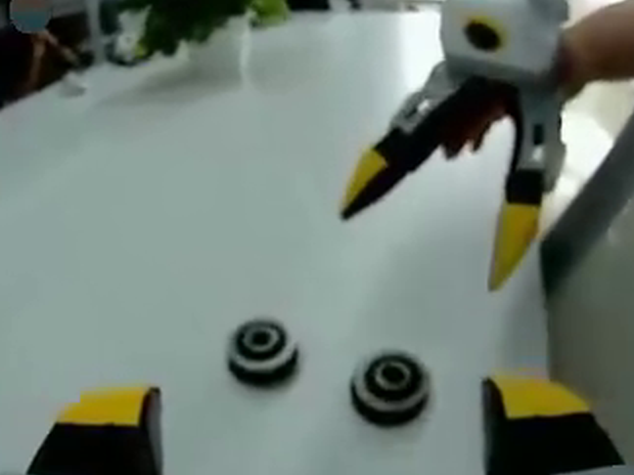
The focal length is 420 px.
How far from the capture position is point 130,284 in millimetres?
316

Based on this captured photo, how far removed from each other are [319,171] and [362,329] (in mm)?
228

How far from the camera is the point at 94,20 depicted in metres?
1.99

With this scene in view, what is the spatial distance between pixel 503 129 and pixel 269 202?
35.5 centimetres

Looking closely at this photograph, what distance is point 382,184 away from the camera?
265 millimetres

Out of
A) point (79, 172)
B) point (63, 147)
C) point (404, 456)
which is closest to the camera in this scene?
point (404, 456)

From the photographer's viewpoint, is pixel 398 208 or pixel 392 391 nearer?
pixel 392 391

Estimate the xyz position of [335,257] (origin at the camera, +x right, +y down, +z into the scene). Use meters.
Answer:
(0.015, 0.016, 0.335)

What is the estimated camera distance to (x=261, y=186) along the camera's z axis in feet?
1.42

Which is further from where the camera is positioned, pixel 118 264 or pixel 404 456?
pixel 118 264

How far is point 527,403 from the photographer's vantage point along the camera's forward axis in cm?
9.1

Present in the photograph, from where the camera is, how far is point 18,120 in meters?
0.74

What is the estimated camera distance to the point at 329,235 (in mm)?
360

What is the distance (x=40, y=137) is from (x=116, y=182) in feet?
1.09

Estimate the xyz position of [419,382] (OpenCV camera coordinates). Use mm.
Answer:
(56, 81, 216)

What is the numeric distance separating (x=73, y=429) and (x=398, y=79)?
2.562ft

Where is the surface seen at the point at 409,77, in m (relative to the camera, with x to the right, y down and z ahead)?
(0.184, -0.312, 0.759)

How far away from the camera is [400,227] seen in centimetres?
36.3

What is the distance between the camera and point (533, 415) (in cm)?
8.6

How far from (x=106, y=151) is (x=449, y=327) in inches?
20.39

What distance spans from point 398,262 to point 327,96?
430mm

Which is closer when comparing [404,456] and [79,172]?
[404,456]

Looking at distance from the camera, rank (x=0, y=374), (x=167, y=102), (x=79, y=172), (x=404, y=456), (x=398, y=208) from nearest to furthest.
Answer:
(x=404, y=456)
(x=0, y=374)
(x=398, y=208)
(x=79, y=172)
(x=167, y=102)
